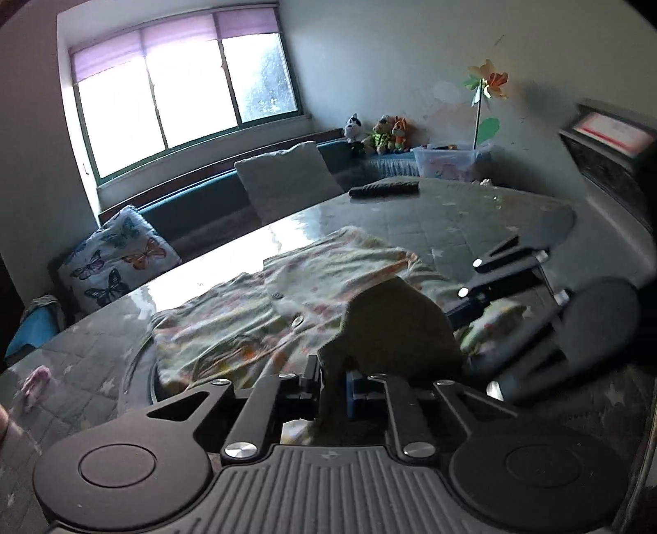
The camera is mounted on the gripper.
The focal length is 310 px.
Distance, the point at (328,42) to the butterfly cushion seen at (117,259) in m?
2.27 m
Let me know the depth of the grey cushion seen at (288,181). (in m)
1.82 m
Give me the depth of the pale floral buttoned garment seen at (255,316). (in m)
0.32 m
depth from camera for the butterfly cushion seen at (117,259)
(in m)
1.27 m
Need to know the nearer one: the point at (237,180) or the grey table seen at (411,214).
The grey table seen at (411,214)
